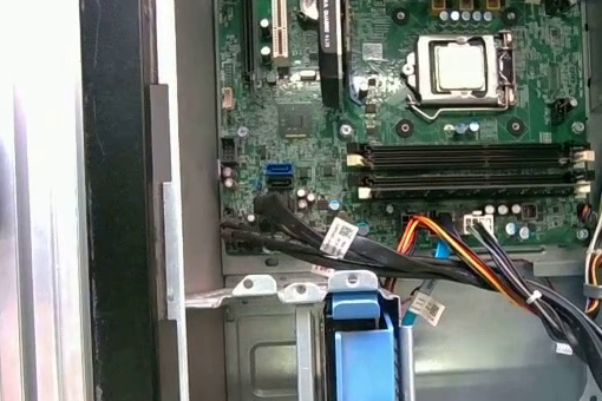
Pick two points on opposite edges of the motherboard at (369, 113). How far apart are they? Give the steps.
Physical size ~ 24.5 cm
Edge pixels: (220, 113), (586, 113)
Size in pixels = 586 - 220 = 366 px
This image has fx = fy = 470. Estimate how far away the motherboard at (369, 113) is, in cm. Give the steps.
Depth = focal length * physical size / size in pixels = 470 * 24.5 / 366 = 31.5 cm
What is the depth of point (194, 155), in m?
0.24
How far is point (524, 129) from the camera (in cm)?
31.3
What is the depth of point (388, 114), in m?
0.31
